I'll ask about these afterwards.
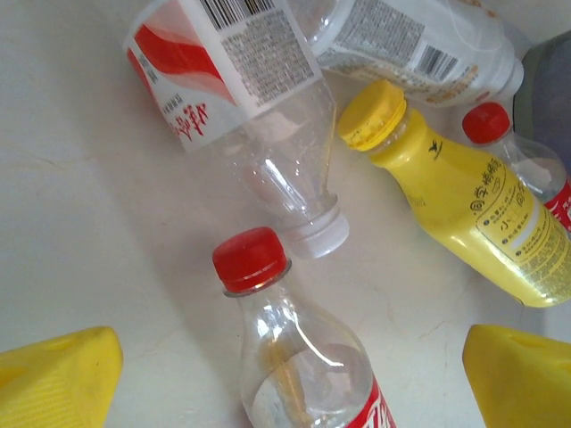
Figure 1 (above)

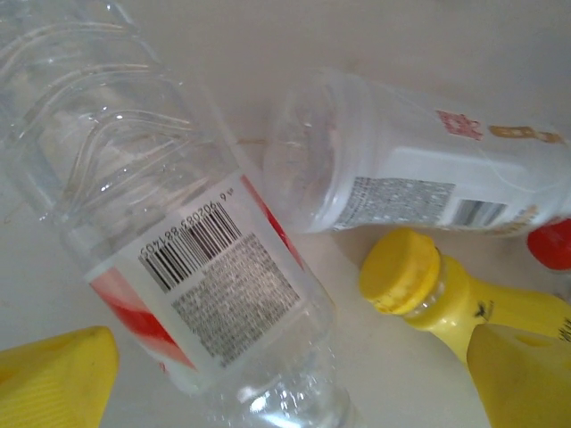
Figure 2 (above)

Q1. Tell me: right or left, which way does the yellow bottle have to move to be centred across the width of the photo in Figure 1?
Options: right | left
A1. left

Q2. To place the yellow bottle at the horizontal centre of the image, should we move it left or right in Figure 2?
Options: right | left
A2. left

